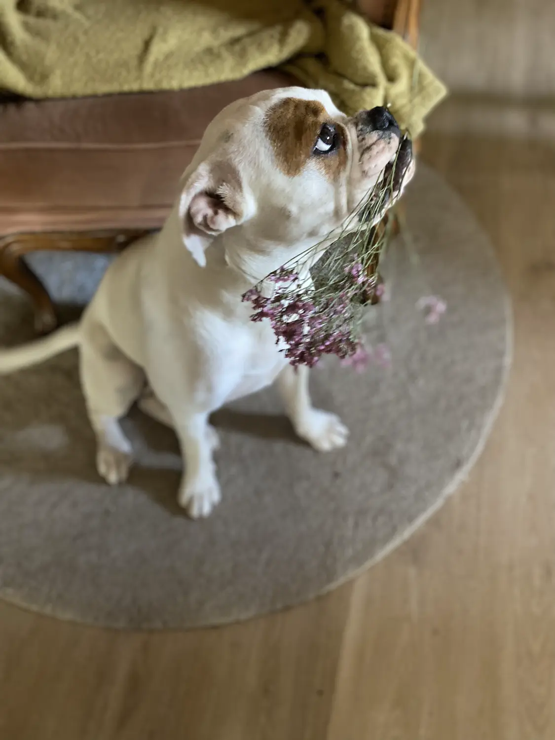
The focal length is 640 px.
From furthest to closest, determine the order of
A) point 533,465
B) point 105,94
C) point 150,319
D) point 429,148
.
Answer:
point 429,148
point 533,465
point 105,94
point 150,319

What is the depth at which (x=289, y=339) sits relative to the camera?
3.15 feet

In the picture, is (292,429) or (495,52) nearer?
(292,429)

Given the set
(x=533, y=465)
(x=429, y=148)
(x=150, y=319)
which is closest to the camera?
(x=150, y=319)

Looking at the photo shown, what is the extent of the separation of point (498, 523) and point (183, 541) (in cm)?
77

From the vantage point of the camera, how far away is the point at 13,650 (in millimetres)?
1455

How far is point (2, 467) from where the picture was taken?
1.68m

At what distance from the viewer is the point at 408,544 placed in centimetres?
155

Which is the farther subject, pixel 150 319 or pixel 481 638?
pixel 481 638

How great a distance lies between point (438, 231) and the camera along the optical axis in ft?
6.68

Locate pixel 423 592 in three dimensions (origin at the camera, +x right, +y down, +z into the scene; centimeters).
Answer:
(34, 52, 150)

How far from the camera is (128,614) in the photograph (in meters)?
1.47

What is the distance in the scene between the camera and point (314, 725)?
4.45 feet

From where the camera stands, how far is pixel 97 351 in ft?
4.62

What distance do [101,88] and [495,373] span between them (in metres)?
1.22

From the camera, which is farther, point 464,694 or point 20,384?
point 20,384

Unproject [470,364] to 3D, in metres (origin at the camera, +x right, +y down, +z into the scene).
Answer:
(0.54, -0.01, 1.79)

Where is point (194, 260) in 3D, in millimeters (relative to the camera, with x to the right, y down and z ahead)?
(-130, -172, 1009)

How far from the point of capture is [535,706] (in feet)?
4.48

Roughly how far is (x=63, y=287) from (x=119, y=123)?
29.3 inches

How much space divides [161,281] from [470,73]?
6.19 ft

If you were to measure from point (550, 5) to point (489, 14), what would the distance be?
0.26m

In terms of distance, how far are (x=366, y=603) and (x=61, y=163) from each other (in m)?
1.18
